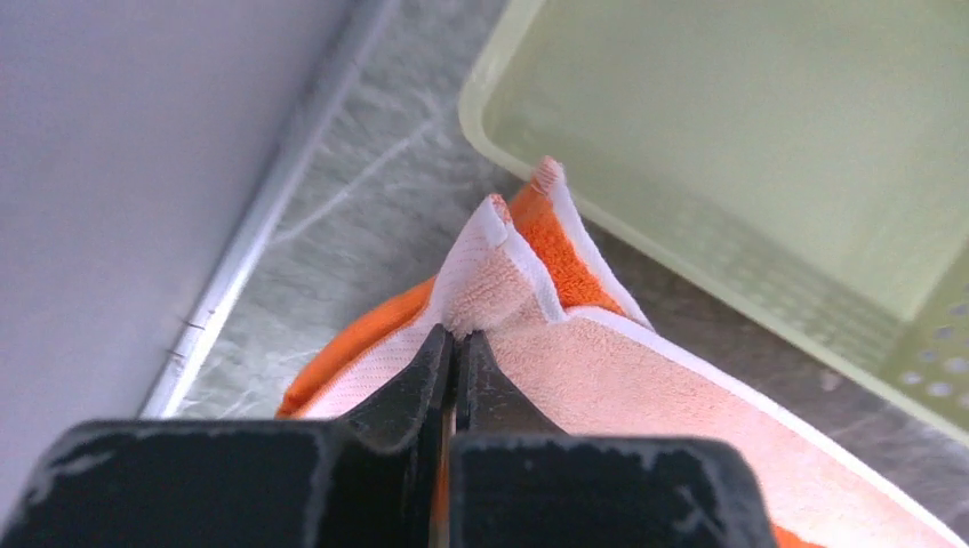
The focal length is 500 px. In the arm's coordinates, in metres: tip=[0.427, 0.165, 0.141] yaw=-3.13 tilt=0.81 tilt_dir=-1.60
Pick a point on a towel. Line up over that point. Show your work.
Towel: pixel (603, 399)
Where the gripper would land: (462, 291)
Offset right in the picture ~ 0.062 m
Offset up in the picture ~ -0.040 m
Picture right, in the arm's axes = (cos(yaw), sin(yaw)) = (cos(-3.13), sin(-3.13)) = (-1.000, -0.012)
Picture up, in the arm's axes = (-sin(yaw), cos(yaw)) = (0.012, -1.000)
Move = offset right * picture right + offset up * picture up = 0.062 * (-1.000, -0.012) + (-0.040) * (0.012, -1.000) = (-0.062, 0.039) m
New position = tip + move = (0.427, 0.165) + (-0.062, 0.039) = (0.365, 0.204) m
Length of the move = sqrt((-0.062)**2 + 0.039**2) = 0.073 m
Already lined up (within 0.02 m)? 0.073 >= 0.02, so no
